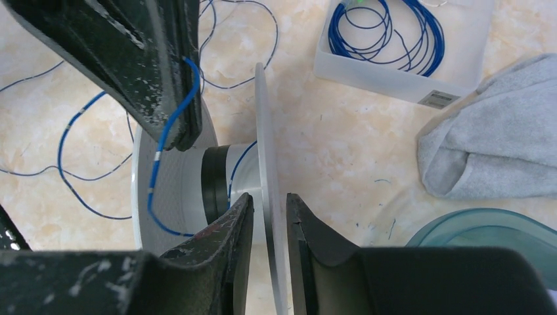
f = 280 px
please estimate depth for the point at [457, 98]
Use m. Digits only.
0.305
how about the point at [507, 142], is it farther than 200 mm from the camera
yep
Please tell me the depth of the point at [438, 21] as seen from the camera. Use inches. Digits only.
13.9
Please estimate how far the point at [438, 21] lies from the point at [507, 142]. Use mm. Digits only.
170
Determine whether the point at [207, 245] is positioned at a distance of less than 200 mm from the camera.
yep
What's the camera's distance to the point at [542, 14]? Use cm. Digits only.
36.2
